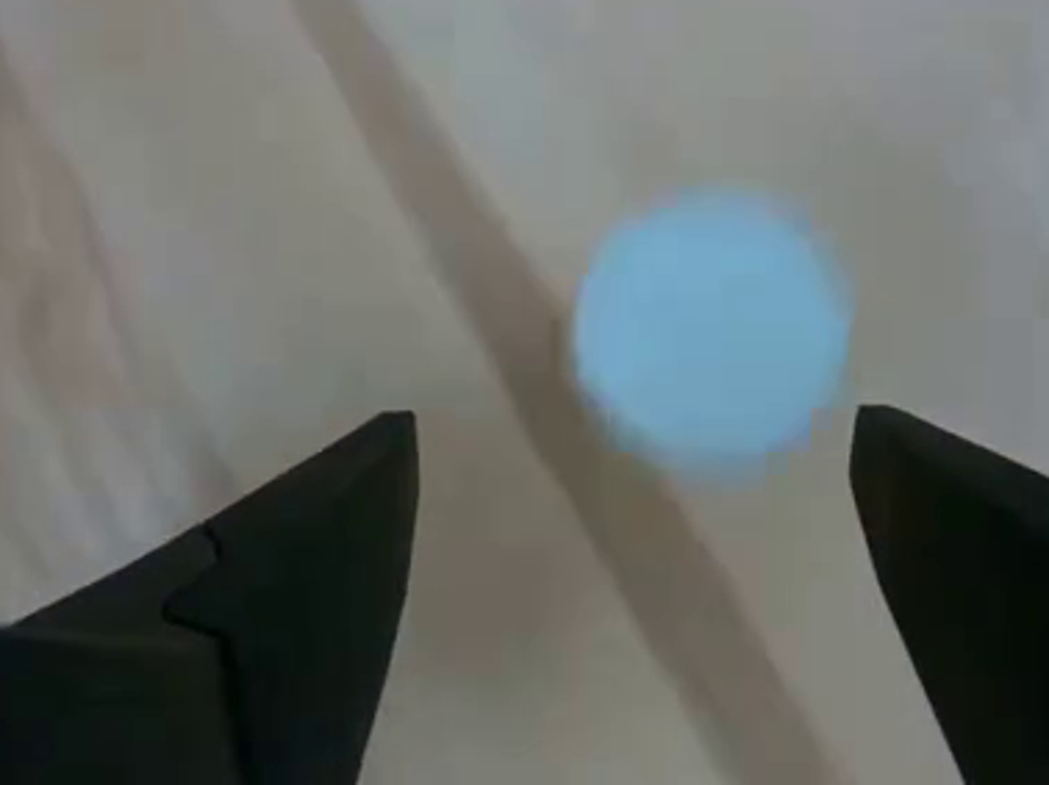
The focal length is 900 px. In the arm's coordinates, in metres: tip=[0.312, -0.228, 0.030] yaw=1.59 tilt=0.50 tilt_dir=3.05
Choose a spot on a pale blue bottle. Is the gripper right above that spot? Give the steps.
Pale blue bottle: at (711, 331)
Where the gripper would land: (635, 453)
Offset right in the picture ~ 0.004 m
Offset up in the picture ~ 0.012 m
Picture right, in the arm's axes = (cos(yaw), sin(yaw)) = (cos(1.59), sin(1.59)) = (-0.019, 1.000)
Picture up, in the arm's axes = (-sin(yaw), cos(yaw)) = (-1.000, -0.019)
Move = offset right * picture right + offset up * picture up = 0.004 * (-0.019, 1.000) + 0.012 * (-1.000, -0.019) = (-0.012, 0.004) m
Goal = tip + move = (0.312, -0.228) + (-0.012, 0.004) = (0.300, -0.224) m
Distance to move = sqrt((-0.012)**2 + 0.004**2) = 0.013 m
Lined up (within 0.02 m)? 0.013 < 0.02, so yes
